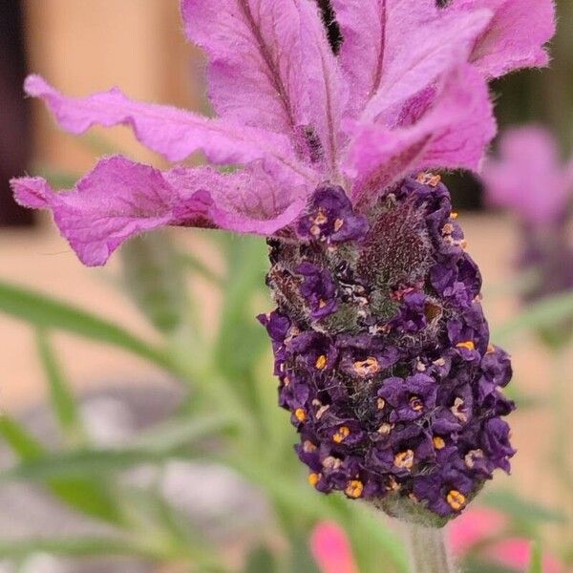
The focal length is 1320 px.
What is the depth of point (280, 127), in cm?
9.4
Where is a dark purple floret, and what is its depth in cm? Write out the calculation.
Location: (390, 351)
Endpoints: (338, 188), (427, 520)
Size in pixels = √((427 - 338)² + (520 - 188)²) = 344 px
True size ≈ 2.4 cm
Distance from the camera = focal length · true size / size in pixels = 1320 · 2.4 / 344 = 9.2 cm
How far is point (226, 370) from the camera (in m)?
0.155
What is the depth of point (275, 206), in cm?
9.2
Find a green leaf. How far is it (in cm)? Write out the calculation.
Location: (59, 391)
Endpoints: (38, 328), (77, 442)
Size in pixels = √((77 - 38)² + (442 - 328)²) = 120 px
True size ≈ 1.5 cm
Distance from the camera = focal length · true size / size in pixels = 1320 · 1.5 / 120 = 16.5 cm
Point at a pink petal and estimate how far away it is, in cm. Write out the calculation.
Location: (160, 202)
Endpoints: (20, 202), (304, 200)
Size in pixels = √((304 - 20)² + (202 - 200)²) = 284 px
True size ≈ 1.9 cm
Distance from the camera = focal length · true size / size in pixels = 1320 · 1.9 / 284 = 8.8 cm
